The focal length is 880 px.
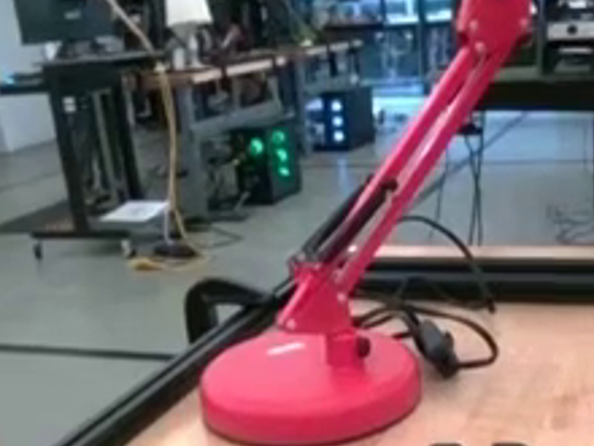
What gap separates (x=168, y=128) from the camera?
4583mm

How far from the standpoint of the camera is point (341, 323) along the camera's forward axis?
0.557 metres

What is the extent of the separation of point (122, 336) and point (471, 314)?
8.959 ft

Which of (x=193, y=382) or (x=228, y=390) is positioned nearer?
(x=228, y=390)

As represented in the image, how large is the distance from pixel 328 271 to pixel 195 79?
4.134 meters

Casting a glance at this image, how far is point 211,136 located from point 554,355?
4.480m

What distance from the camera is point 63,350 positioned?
3243 mm

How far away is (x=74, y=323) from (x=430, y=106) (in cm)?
317.2

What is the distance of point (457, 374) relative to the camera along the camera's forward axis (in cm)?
59.4

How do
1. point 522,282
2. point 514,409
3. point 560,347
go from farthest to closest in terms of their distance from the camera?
point 522,282 > point 560,347 > point 514,409

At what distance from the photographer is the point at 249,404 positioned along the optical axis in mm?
531

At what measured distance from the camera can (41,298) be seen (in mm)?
3890

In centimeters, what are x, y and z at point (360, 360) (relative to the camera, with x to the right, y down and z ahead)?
(4.2, 9.0, 56.3)

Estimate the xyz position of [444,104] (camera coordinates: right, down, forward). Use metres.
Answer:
(0.095, -0.075, 0.561)

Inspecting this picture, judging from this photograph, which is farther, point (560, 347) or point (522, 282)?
point (522, 282)

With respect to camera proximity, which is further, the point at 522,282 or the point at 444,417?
the point at 522,282

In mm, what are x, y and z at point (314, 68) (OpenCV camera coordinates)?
(123, -919, 5447)

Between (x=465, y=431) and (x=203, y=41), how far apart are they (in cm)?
444.1

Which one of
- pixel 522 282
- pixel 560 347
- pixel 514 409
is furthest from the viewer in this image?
pixel 522 282

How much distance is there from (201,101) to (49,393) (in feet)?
8.072

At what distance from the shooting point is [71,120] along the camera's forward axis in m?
4.522

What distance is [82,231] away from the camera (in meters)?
4.608

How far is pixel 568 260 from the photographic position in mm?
755
